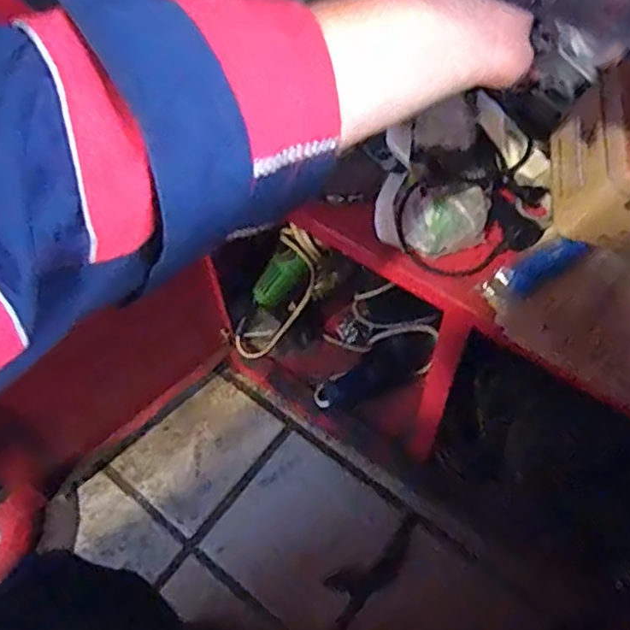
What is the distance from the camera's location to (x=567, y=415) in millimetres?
734

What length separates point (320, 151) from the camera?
29.8cm

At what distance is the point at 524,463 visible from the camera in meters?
0.76

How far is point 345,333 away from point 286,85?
0.66 m

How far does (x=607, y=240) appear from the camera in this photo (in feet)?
1.58

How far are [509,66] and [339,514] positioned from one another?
2.190 ft

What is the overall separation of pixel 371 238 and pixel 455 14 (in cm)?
24.3

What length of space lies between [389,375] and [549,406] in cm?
22.2

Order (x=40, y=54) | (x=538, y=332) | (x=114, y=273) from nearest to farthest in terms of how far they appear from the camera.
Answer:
(x=40, y=54) < (x=114, y=273) < (x=538, y=332)

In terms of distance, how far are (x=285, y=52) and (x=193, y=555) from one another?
0.74 metres

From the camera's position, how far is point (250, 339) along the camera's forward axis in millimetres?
930

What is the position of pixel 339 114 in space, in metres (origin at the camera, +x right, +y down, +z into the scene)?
(0.012, -0.096, 0.294)

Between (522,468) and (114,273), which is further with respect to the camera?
(522,468)

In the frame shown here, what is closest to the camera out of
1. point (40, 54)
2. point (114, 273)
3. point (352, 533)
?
point (40, 54)

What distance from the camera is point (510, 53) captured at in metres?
0.33

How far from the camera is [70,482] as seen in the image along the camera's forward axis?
89.0 cm

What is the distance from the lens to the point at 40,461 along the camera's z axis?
86.2 centimetres

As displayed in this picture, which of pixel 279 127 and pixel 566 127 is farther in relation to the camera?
pixel 566 127

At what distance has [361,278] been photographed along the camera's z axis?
3.004 feet

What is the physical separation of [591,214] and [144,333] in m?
0.59

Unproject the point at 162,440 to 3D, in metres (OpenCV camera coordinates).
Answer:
(-0.222, 0.182, 0.938)

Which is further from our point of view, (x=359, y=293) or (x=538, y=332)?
(x=359, y=293)

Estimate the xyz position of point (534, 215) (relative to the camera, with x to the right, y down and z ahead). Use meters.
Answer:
(0.191, -0.086, 0.536)
